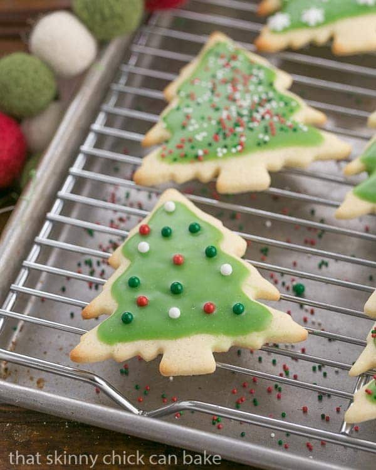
depth to the christmas tree shaped cookie at (182, 294) - 35.6 centimeters
depth to the white felt ball at (63, 43) - 41.2 centimeters
depth to the spot at (159, 255) - 36.6 centimeters
depth to the spot at (339, 380) - 36.4 centimeters
depth to the spot at (45, 73) - 40.9 centimeters
depth to the spot at (80, 105) - 41.2 centimeters
